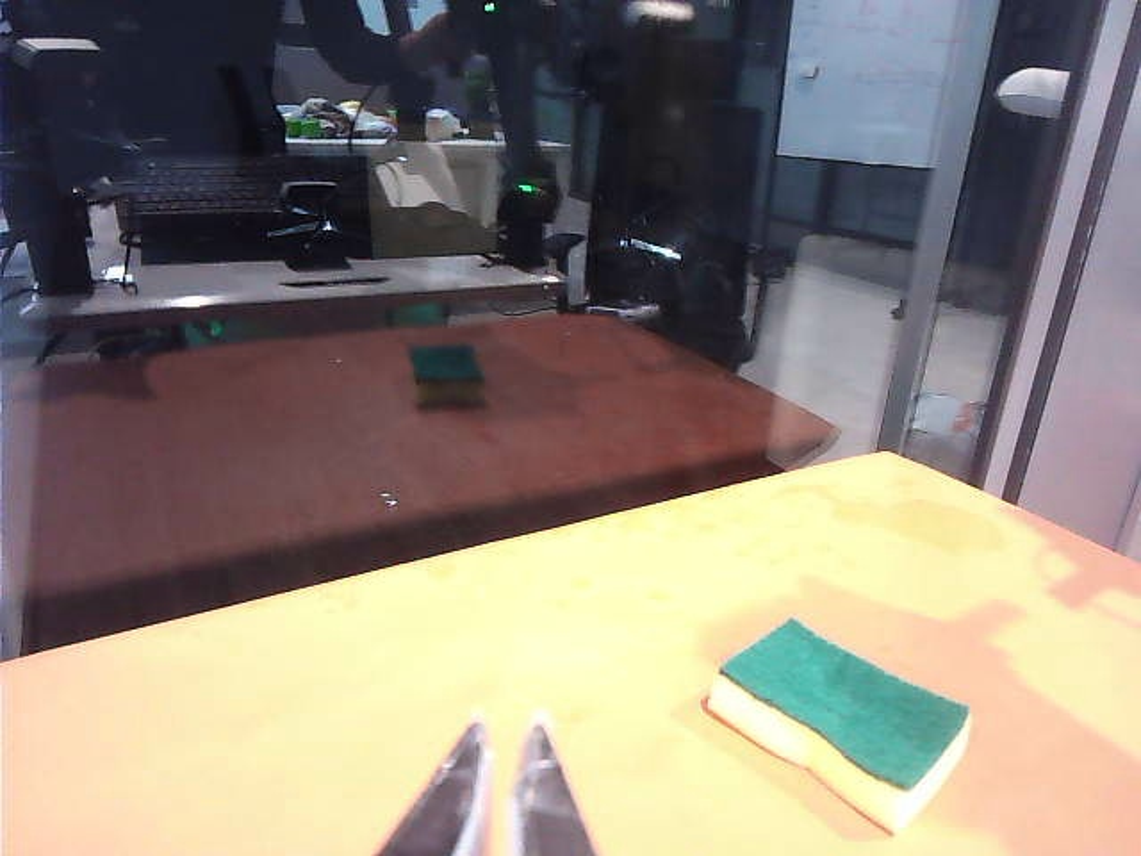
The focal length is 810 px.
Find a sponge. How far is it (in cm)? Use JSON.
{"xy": [878, 739], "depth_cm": 37.0}
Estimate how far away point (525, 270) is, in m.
1.222
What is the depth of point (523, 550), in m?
0.558
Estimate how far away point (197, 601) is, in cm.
49.8
